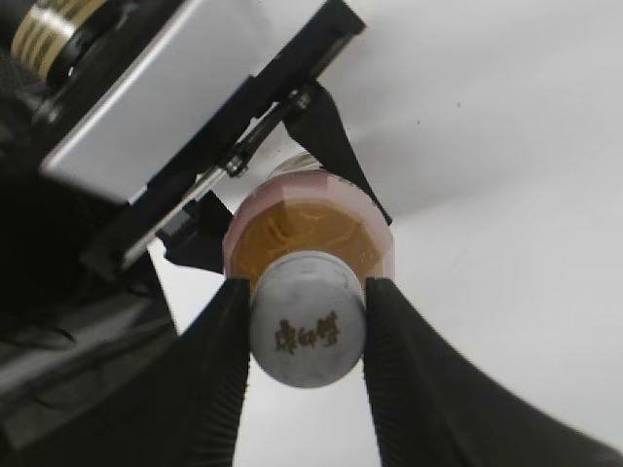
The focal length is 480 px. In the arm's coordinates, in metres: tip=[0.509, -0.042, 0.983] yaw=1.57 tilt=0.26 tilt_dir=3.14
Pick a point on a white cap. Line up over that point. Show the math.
White cap: pixel (307, 331)
Where the gripper would land: (309, 315)
Offset right in the picture ≈ -0.001 m
Offset up in the picture ≈ 0.002 m
Picture right, in the arm's axes = (cos(yaw), sin(yaw)) = (cos(1.57), sin(1.57)) = (0.001, 1.000)
Picture up, in the arm's axes = (-sin(yaw), cos(yaw)) = (-1.000, 0.001)
Move = offset right * picture right + offset up * picture up = -0.001 * (0.001, 1.000) + 0.002 * (-1.000, 0.001) = (-0.002, -0.001) m
Target = tip + move = (0.509, -0.042) + (-0.002, -0.001) = (0.507, -0.043) m
Distance to move = sqrt((-0.002)^2 + (-0.001)^2) = 0.002 m
Lined up to begin with (within 0.02 m)? 0.002 < 0.02, so yes
